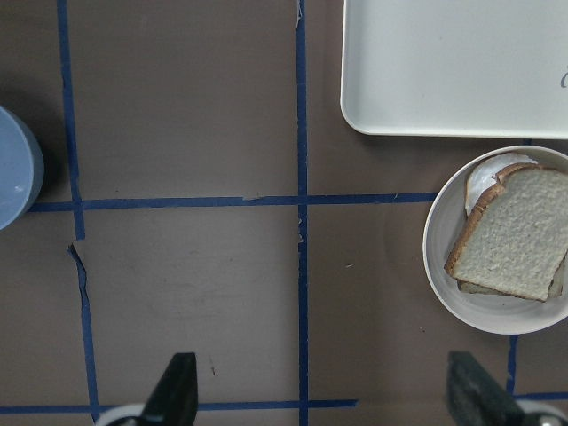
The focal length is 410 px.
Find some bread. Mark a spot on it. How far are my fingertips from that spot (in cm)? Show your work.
Where the fingertips would meet: at (318, 361), depth ≈ 16.0 cm
Bread: at (511, 244), depth ≈ 41.7 cm
Forward = object depth - fingertip depth = 41.7 - 16.0 = 25.7 cm
Right of the fingertips ≈ 21.6 cm
Down from the fingertips ≈ -2.6 cm
Distance = √(forward² + right² + down²) = √(25.7² + 21.6² + (-2.6)²) = 33.7 cm
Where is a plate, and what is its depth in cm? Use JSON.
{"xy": [493, 314], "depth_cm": 45.8}
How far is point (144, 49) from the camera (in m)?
0.419
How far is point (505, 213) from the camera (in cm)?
40.6
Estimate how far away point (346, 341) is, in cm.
46.7
